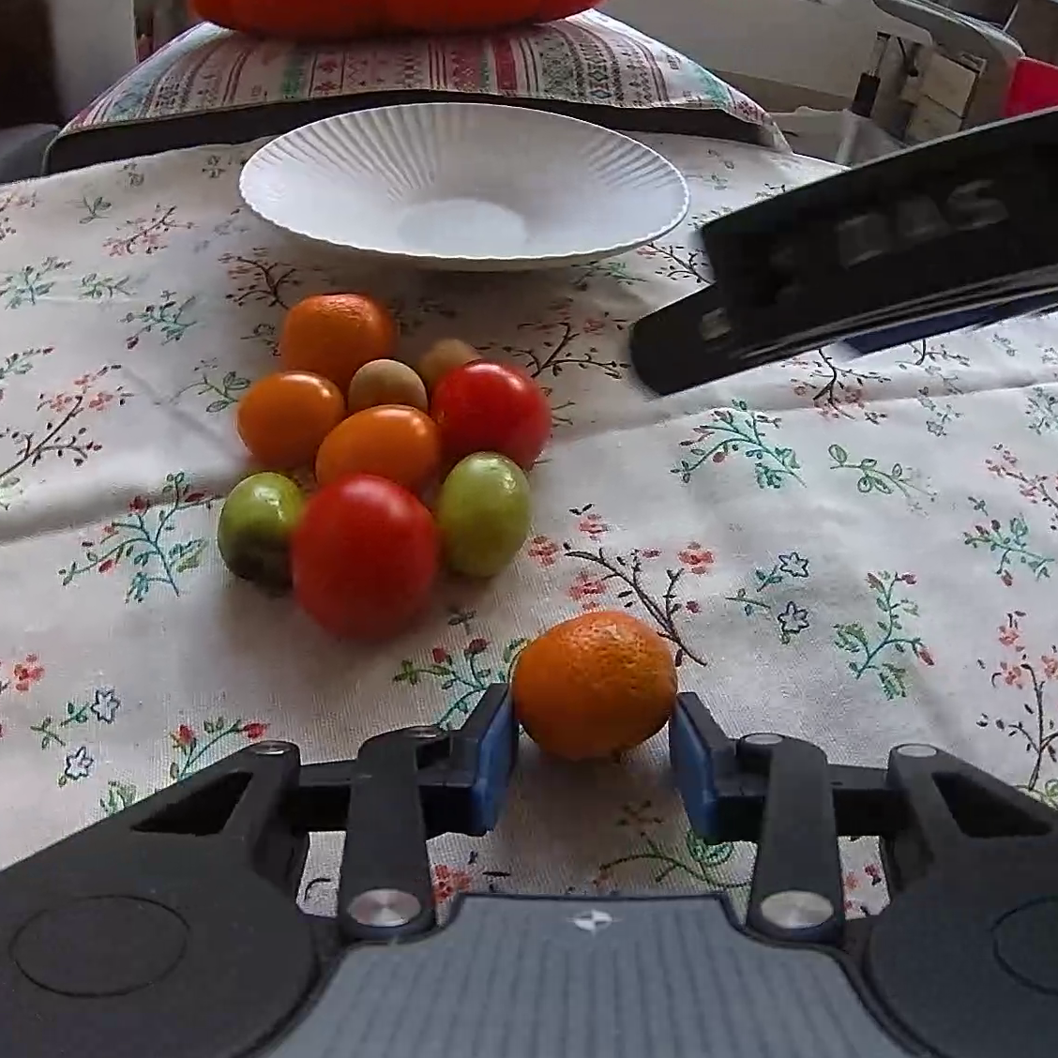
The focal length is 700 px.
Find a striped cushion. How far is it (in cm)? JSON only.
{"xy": [424, 71], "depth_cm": 39.3}
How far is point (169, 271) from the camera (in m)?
0.28
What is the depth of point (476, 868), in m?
0.14
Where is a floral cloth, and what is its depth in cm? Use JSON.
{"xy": [894, 503], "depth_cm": 24.1}
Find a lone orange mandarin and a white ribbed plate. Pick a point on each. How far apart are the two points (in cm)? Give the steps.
Lone orange mandarin: pixel (595, 683), depth ≈ 13.5 cm
White ribbed plate: pixel (462, 183), depth ≈ 34.2 cm
Offset across the image ≈ 23.5 cm
Depth offset = 34.2 − 13.5 = 20.7 cm
Total distance = √(offset across the image² + depth offset²) = √(23.5² + 20.7²) = 31.3 cm
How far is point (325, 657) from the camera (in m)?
0.17
